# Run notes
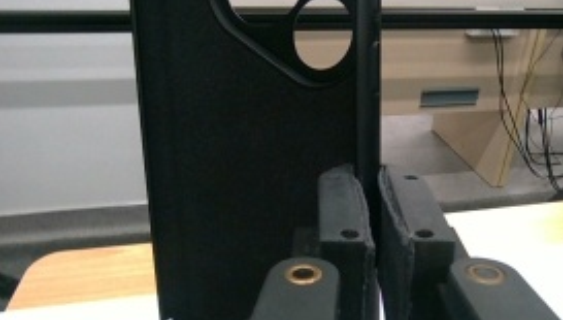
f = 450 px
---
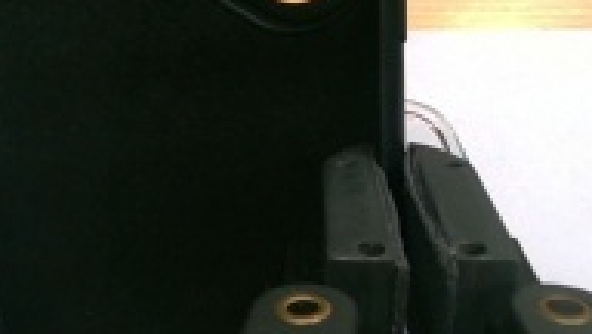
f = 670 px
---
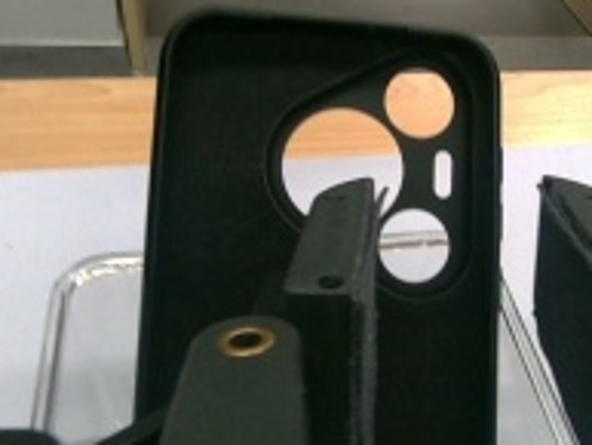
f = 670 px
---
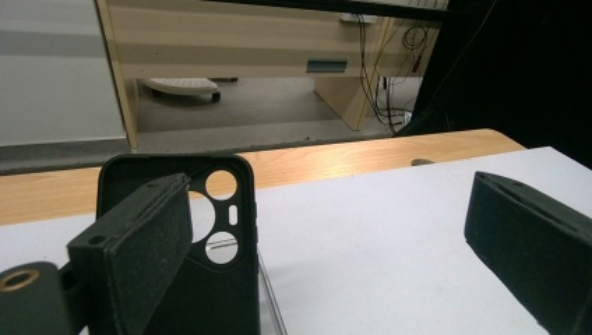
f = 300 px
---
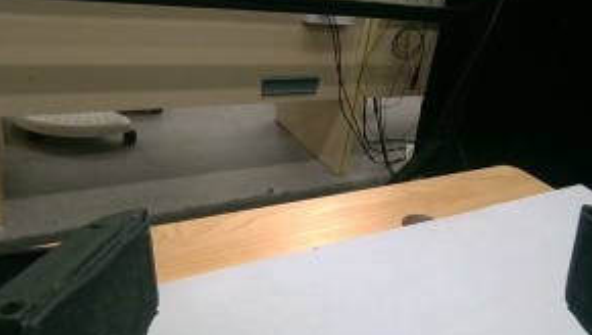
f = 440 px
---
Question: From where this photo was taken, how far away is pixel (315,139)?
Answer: Somewhere near 76.0 in.

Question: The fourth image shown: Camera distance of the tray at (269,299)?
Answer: 9.0 in.

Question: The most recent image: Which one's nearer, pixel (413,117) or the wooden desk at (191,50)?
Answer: Should be the wooden desk at (191,50).

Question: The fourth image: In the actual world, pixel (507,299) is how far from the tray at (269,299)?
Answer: roughly 8.1 in

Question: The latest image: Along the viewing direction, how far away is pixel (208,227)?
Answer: 16.2 in.

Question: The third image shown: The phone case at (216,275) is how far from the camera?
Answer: Around 5.7 in.

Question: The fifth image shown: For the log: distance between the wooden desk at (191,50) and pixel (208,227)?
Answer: Close to 40.0 in.

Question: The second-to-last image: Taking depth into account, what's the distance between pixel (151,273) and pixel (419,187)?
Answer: 13.9 in or so.

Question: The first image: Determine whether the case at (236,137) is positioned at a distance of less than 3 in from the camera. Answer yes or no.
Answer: No

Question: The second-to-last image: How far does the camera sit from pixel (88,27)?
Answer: Around 39.4 in.

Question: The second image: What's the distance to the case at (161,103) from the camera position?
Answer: About 4.3 in.

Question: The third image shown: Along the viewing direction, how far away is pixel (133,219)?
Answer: The depth is 10.6 in.

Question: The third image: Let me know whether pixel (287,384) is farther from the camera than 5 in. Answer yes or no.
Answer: No

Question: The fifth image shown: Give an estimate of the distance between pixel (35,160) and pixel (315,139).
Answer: Roughly 41.7 in.

